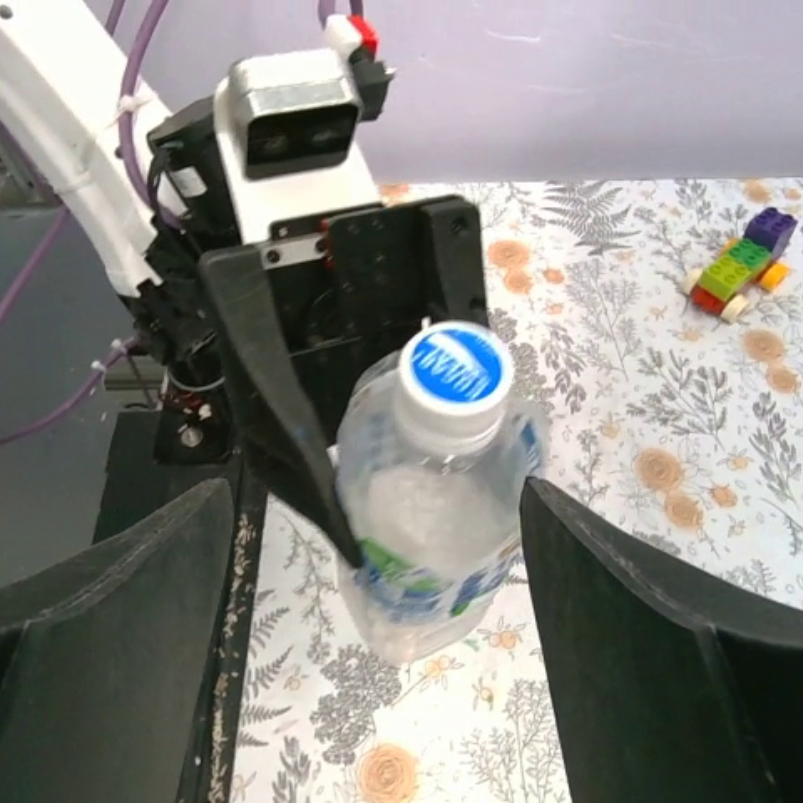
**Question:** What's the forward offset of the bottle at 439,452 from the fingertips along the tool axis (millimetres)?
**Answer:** Measured along the approach axis, the fingertips are short of the bottle at 439,452 by 23 mm.

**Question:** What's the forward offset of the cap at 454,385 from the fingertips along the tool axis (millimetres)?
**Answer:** Measured along the approach axis, the fingertips are short of the cap at 454,385 by 29 mm.

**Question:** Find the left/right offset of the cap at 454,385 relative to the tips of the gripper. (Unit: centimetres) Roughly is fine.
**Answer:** The arm's lateral step to align the jaws with the cap at 454,385 is 2 cm right.

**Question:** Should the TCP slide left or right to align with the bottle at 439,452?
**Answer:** To center on the bottle at 439,452, the arm must translate right.

